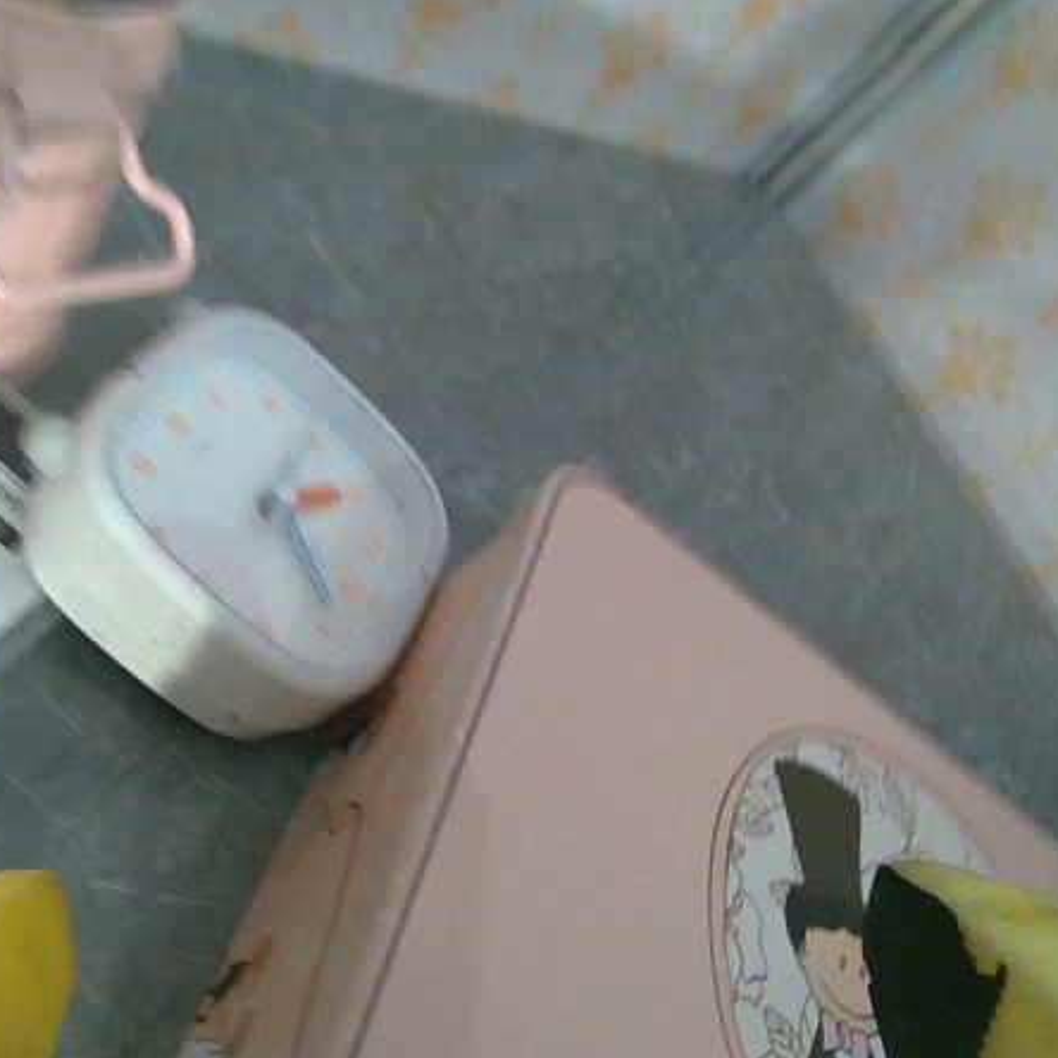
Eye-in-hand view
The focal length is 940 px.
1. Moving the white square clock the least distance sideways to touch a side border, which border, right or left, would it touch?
left
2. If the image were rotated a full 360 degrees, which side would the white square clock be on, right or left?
left
